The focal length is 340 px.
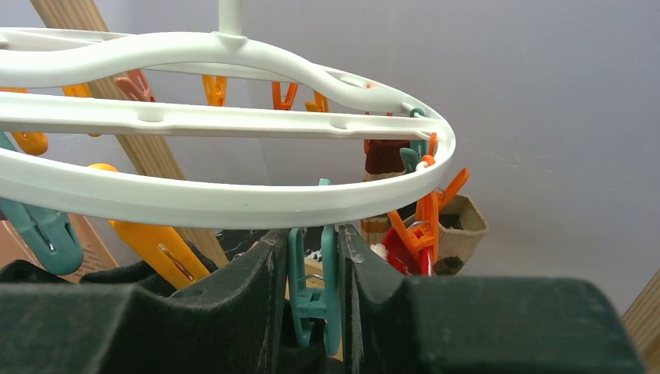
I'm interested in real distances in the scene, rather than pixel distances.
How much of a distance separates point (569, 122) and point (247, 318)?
438 mm

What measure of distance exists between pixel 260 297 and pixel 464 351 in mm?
61

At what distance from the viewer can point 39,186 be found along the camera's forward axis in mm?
98

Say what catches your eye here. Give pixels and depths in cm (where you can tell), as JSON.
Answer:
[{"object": "red sock", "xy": [398, 253]}, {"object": "teal clip", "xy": [311, 301], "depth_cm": 14.6}]

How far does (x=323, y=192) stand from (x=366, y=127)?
0.104m

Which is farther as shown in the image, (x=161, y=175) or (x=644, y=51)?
(x=161, y=175)

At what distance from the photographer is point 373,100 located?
26.4 cm

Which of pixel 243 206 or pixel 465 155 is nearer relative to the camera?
pixel 243 206

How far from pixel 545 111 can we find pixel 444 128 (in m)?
0.257

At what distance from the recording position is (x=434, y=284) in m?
0.034

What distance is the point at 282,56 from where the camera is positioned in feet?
0.803

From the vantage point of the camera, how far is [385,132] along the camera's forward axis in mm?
216

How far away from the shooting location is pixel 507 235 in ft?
1.633

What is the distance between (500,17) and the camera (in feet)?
1.253

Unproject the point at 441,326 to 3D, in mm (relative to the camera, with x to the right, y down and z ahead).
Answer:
(10, 13, 31)

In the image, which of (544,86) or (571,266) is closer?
(544,86)

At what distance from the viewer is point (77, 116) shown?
13.9 centimetres

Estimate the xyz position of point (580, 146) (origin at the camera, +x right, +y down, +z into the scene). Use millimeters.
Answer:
(288, -50, 385)
